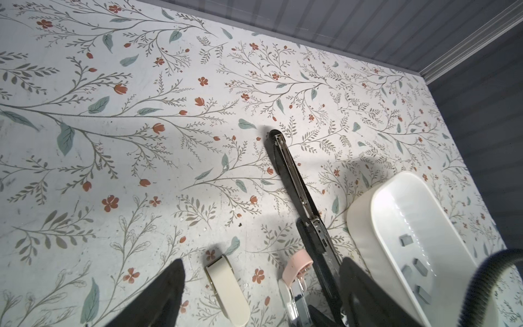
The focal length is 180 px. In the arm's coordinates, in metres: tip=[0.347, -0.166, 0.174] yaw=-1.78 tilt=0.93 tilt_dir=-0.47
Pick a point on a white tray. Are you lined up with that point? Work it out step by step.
White tray: pixel (365, 215)
Where the gripper would land, going straight down: (221, 260)
Gap right in the picture ≈ 0.202 m
Gap up in the picture ≈ 0.052 m
Picture right, in the arm's axes = (cos(yaw), sin(yaw)) = (cos(-1.78), sin(-1.78)) = (-0.208, -0.978)
Picture up, in the arm's axes = (-sin(yaw), cos(yaw)) = (0.978, -0.208)
Move = gap right × picture right + gap up × picture up = 0.202 × (-0.208, -0.978) + 0.052 × (0.978, -0.208) = (0.009, -0.208) m
Goal = tip + move = (0.347, -0.166) + (0.009, -0.208) = (0.356, -0.374) m
Distance to move = √(0.009² + (-0.208)²) = 0.208 m
Lined up (within 0.02 m)? 0.208 ≥ 0.02, so no
